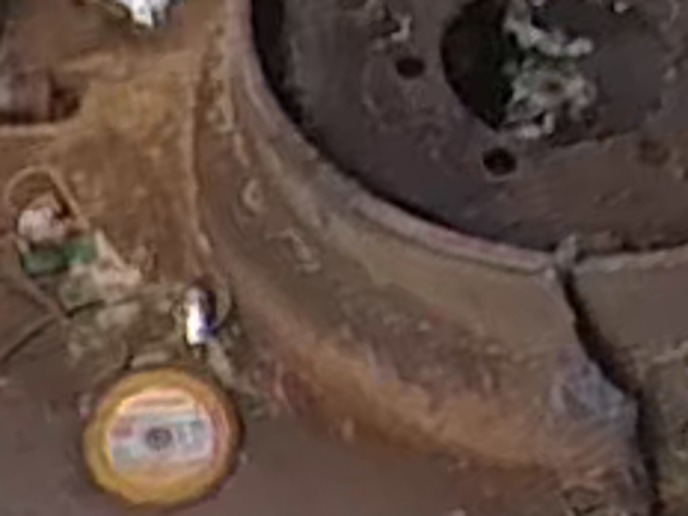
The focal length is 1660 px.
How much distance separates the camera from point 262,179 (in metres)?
0.965

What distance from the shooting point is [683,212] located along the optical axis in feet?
3.102

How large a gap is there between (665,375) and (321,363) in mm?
200

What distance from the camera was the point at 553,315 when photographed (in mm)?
861

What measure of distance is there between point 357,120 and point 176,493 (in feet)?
0.797

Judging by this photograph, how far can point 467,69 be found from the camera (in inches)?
44.02

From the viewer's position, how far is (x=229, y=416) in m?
0.996

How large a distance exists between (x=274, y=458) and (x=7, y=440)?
158mm

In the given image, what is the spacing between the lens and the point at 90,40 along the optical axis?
119.7 cm

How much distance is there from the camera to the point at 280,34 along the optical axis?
101.9cm

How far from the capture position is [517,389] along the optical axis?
91.6 cm

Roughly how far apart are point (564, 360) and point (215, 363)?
0.814 feet

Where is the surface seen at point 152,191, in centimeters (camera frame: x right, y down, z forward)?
(-13.0, -4.5, 113.0)

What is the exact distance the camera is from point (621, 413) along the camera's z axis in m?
0.876

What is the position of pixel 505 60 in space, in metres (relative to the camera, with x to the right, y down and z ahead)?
(0.114, -0.139, 1.173)

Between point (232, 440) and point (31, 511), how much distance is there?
0.124 m

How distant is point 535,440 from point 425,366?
75 millimetres

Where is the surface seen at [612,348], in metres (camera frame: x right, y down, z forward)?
(0.146, 0.049, 0.905)
